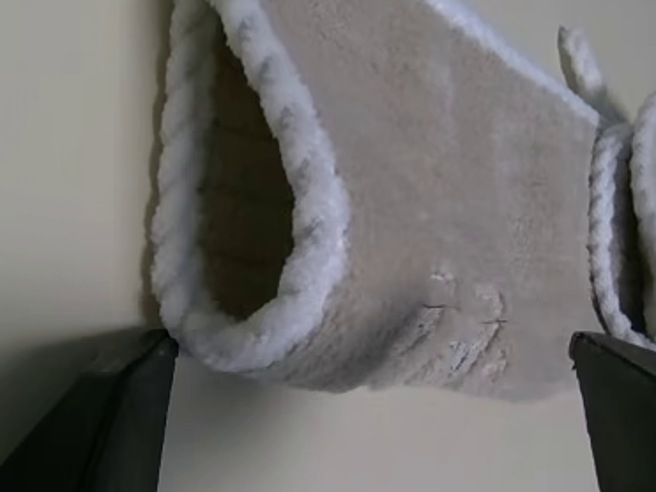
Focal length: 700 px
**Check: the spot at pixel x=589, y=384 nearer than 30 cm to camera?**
Yes

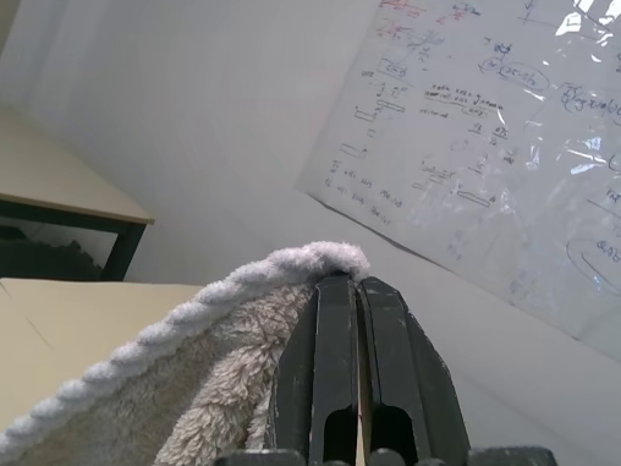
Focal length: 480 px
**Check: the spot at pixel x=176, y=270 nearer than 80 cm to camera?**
No

